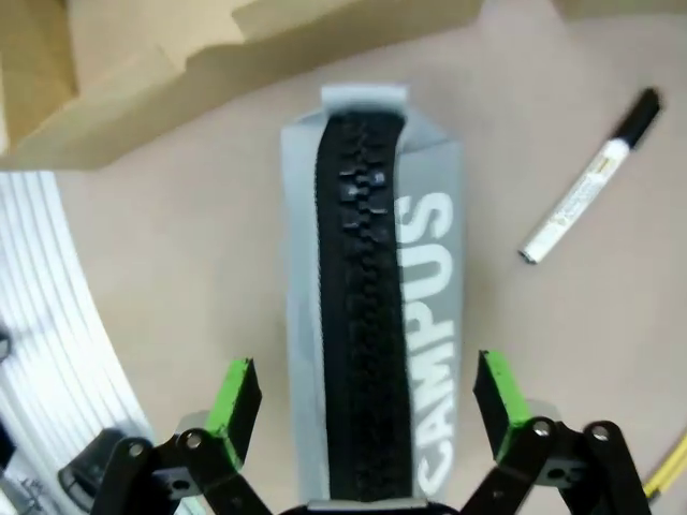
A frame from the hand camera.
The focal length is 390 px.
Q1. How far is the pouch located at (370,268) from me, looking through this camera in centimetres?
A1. 12 cm

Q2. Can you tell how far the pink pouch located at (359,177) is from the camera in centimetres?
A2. I can't see the pink pouch here.

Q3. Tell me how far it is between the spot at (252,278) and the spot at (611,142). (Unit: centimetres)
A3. 21 cm

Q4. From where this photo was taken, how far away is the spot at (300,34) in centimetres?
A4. 13 cm

